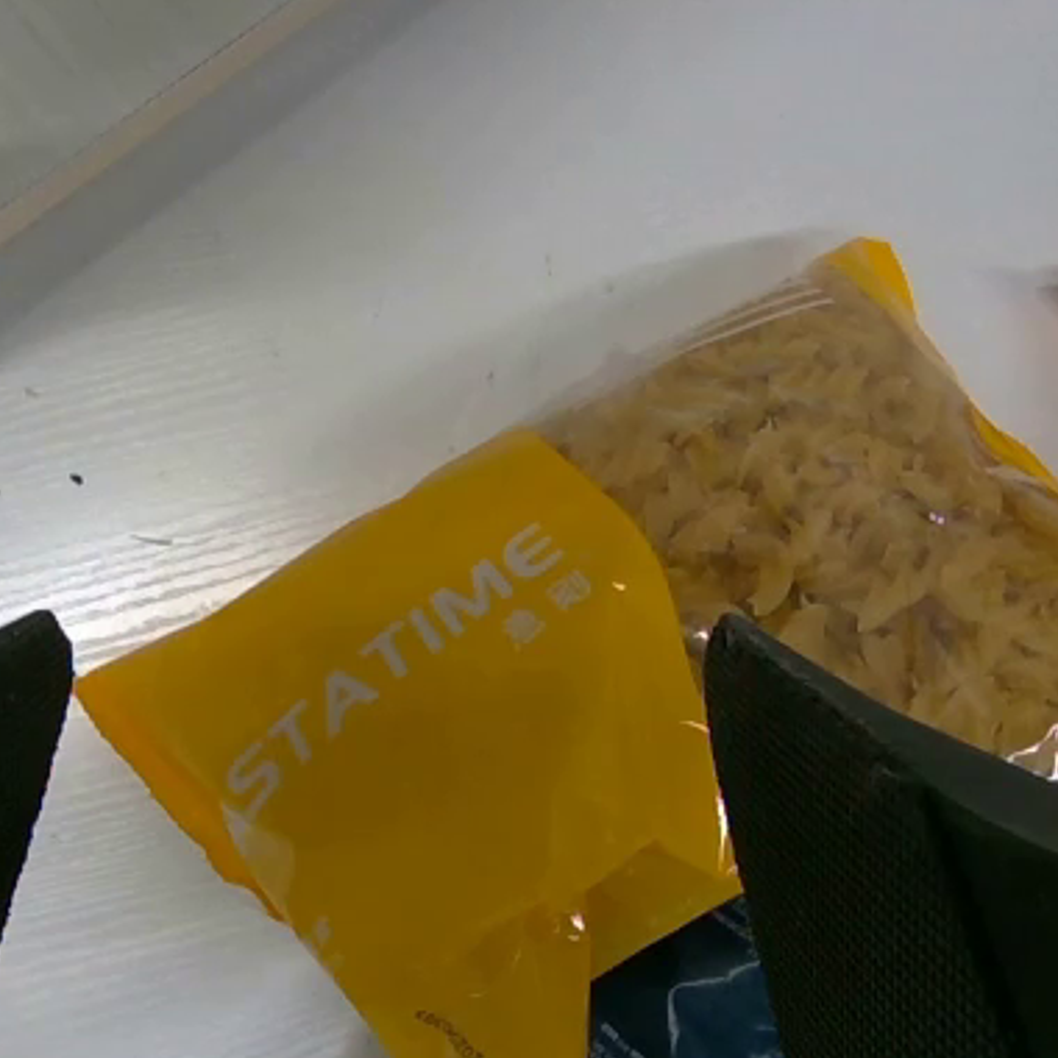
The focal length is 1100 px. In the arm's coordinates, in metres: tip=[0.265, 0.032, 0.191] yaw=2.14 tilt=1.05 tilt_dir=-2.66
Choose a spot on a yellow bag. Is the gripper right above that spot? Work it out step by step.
Yellow bag: pixel (432, 741)
Where the gripper would land: (329, 654)
Offset right in the image ≈ 0.021 m
Offset up in the image ≈ -0.018 m
Image right, in the arm's axes = (cos(yaw), sin(yaw)) = (cos(2.14), sin(2.14)) = (-0.539, 0.842)
Image up, in the arm's axes = (-sin(yaw), cos(yaw)) = (-0.842, -0.539)
Move = offset right × image right + offset up × image up = 0.021 × (-0.539, 0.842) + (-0.018) × (-0.842, -0.539) = (0.004, 0.027) m
Goal = tip + move = (0.265, 0.032) + (0.004, 0.027) = (0.269, 0.059) m
Length of the move = √(0.004² + 0.027²) = 0.027 m
Lined up (within 0.02 m)? 0.027 ≥ 0.02, so no
